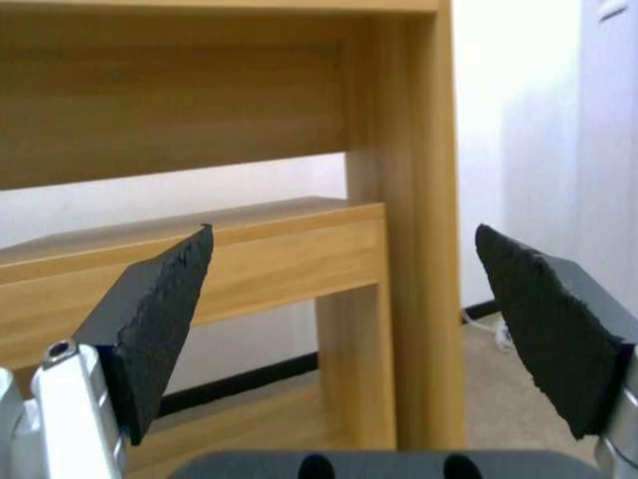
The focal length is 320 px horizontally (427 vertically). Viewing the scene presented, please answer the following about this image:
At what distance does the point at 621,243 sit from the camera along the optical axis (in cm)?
94.1

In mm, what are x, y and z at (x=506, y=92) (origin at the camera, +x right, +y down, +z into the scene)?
(830, -489, 1412)

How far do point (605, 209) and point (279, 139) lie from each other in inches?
39.78

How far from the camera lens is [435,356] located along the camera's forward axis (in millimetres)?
529

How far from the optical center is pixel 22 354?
14.48 inches

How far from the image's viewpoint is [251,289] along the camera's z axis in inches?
17.36

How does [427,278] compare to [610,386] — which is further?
[427,278]

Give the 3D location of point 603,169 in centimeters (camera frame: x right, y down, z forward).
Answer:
(86.8, -16.0, 97.1)

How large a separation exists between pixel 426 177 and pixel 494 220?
42.96 inches

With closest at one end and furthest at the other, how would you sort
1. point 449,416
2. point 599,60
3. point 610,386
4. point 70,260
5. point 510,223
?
point 610,386 < point 70,260 < point 449,416 < point 599,60 < point 510,223

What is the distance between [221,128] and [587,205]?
1.12 metres

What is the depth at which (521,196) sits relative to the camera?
1.46 meters

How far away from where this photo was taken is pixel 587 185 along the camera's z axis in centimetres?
101.6

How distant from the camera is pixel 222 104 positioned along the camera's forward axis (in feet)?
2.03

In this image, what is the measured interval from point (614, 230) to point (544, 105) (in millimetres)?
721

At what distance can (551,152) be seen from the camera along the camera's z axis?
151.5 cm

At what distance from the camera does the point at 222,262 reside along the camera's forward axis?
420 mm

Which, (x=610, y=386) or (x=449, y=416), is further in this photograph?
(x=449, y=416)

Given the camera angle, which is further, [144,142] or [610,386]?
[144,142]

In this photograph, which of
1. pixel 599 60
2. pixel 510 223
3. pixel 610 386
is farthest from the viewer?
pixel 510 223

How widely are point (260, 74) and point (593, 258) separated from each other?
1100 mm

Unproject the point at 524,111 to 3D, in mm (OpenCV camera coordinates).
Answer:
(936, -437, 1453)

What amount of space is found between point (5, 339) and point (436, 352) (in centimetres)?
57.1
